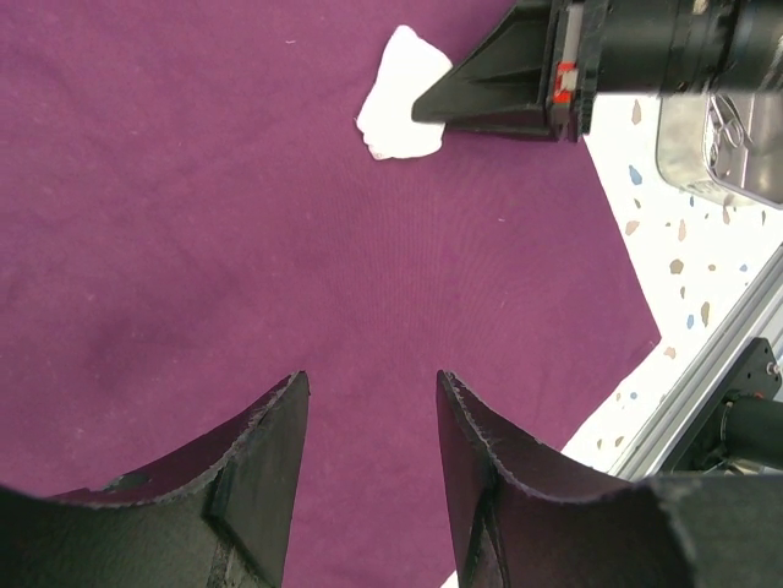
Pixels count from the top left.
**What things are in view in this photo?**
A purple cloth, a folded white piece of fabric, black robot grippers, a metal tray with a metal tool in it, and a speckled white tabletop with a metal rail along its edge.

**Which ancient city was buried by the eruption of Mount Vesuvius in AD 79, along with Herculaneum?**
Pompeii

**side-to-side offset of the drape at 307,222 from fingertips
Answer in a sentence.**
The off-center distance of the drape at 307,222 from the gripper centerline is 0.043 meters left.

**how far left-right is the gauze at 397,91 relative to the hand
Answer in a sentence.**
The side offset from the fingertips to the gauze at 397,91 works out to 0.008 meters right.

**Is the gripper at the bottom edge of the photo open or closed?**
Open

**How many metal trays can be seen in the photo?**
One

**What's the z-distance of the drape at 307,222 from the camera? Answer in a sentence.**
The drape at 307,222 appears at a camera distance of 0.270 meters.

